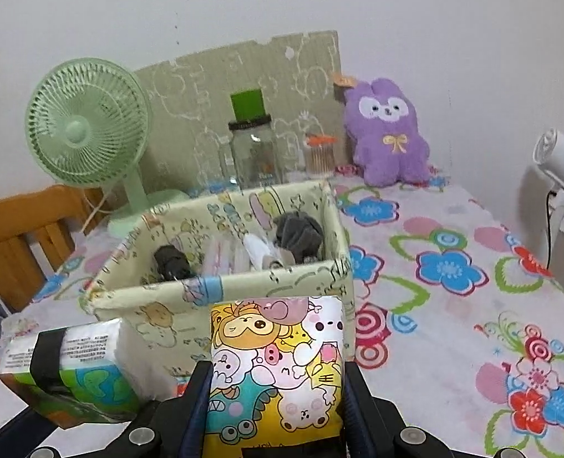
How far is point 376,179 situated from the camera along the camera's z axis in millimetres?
559

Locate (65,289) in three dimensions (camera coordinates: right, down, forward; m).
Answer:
(-0.331, 0.081, 0.441)

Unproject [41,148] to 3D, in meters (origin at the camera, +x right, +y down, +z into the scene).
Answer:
(-0.387, -0.149, 0.447)

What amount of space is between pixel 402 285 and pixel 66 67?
0.542 meters

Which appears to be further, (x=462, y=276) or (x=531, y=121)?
(x=531, y=121)

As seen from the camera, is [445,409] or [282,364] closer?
[282,364]

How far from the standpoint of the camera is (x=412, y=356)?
0.806 feet

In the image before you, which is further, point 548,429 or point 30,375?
point 548,429

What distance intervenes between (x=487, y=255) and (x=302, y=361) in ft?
1.116

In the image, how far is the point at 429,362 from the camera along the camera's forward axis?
23.6cm

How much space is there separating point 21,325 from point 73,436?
26.0 cm

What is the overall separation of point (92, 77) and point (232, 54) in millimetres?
286

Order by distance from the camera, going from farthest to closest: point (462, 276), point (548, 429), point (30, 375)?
point (462, 276)
point (548, 429)
point (30, 375)

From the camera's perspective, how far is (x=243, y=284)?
0.212m

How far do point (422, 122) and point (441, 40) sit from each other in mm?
192

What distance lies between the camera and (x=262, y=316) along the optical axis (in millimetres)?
118

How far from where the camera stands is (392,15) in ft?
1.850

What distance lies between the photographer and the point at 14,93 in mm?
585

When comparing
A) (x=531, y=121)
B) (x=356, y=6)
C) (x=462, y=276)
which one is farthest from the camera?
(x=531, y=121)

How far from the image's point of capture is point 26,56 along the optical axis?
1.806 feet

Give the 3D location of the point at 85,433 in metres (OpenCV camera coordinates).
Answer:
(-0.170, 0.167, 0.217)

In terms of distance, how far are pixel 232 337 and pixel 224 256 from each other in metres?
0.189

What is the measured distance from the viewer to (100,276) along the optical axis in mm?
247
